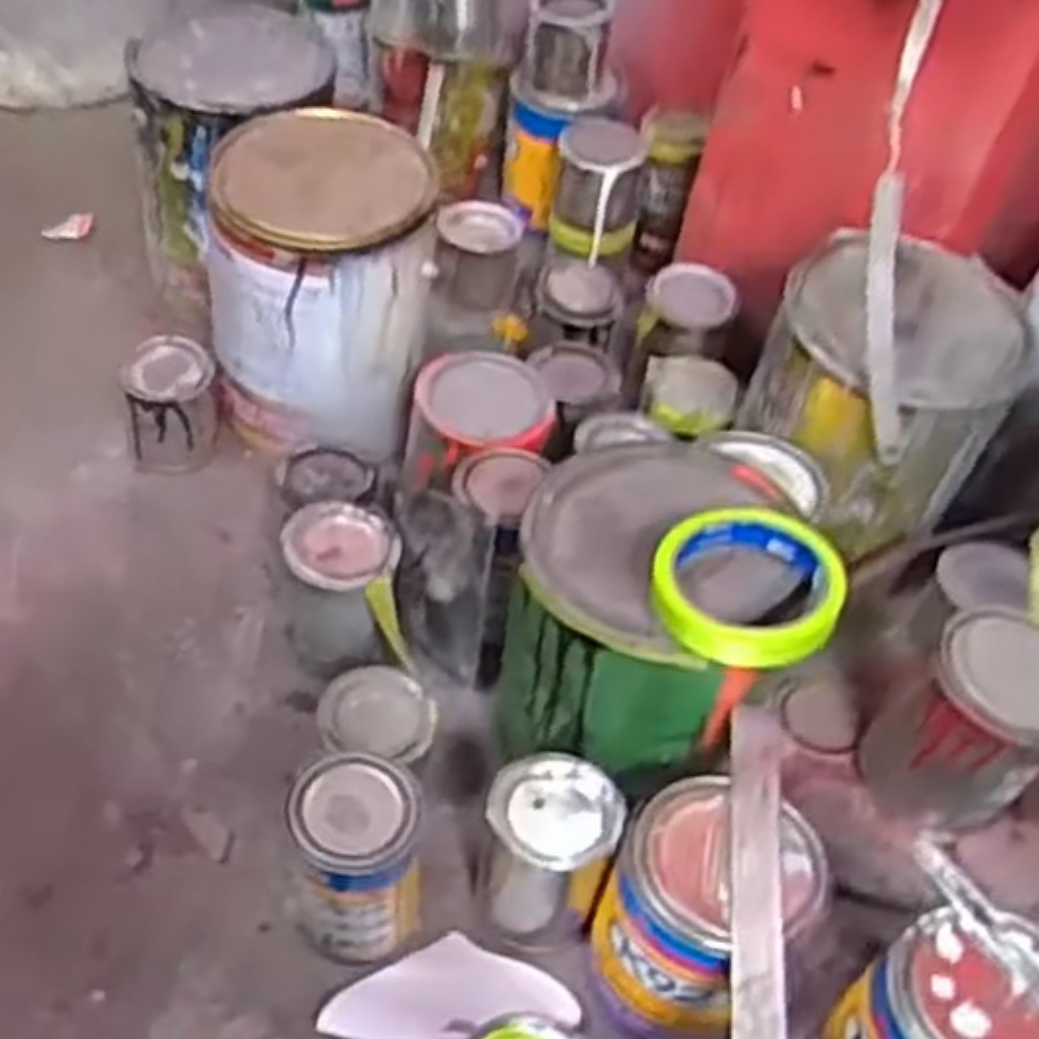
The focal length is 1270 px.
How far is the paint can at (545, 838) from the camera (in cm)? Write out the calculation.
Edges: (552, 752), (551, 945)
Actual span ≈ 11.4 cm
Apparent span = √((552 − 551)² + (945 − 752)²) = 193 px
Distance = focal length × actual span / apparent span = 1270 × 11.4 / 193 = 75.0 cm
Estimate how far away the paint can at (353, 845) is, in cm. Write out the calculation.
Edges: (353, 753), (353, 965)
Actual span ≈ 12.0 cm
Apparent span = 965 − 753 = 212 px
Distance = focal length × actual span / apparent span = 1270 × 12.0 / 212 = 71.9 cm
